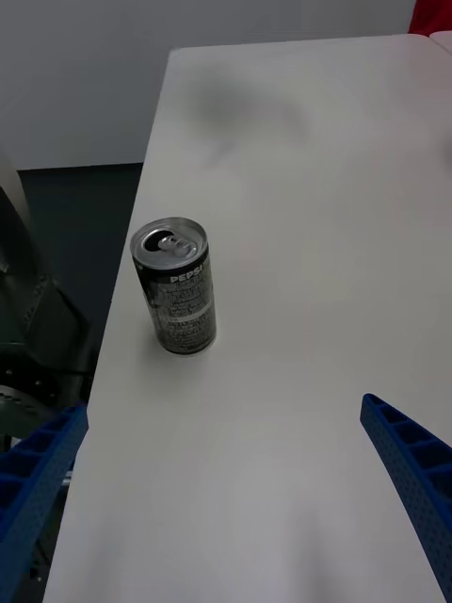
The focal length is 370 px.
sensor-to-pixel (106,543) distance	216 millimeters
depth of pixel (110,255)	1500 millimeters
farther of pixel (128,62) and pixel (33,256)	pixel (128,62)
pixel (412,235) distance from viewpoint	401 millimeters
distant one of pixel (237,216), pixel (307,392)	pixel (237,216)
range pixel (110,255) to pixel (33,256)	1109 millimeters
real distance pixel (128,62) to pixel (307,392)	1659 millimeters
